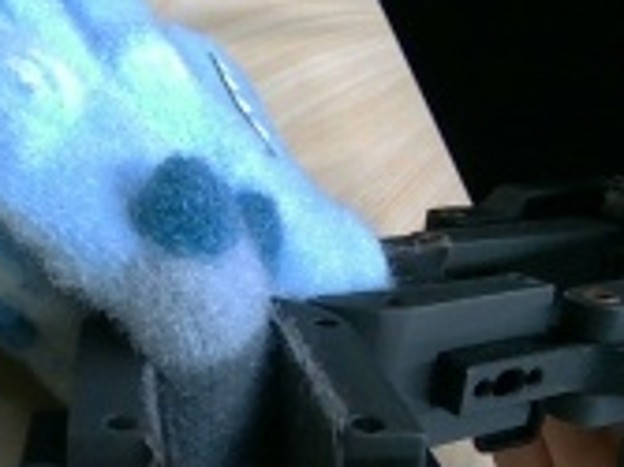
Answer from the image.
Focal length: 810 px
* **distance from camera to the spot at [446, 263]:** 6.5 inches
* **camera-to-glove seen at [57, 151] distance:** 3.3 inches
* **the spot at [248, 274] depth (from camera):** 3.8 inches
* **sensor-to-spot at [330, 5] distance:** 13.4 inches
* **the spot at [569, 311] z distance from camera:** 5.4 inches
* **camera depth of the spot at [203, 416]:** 3.5 inches
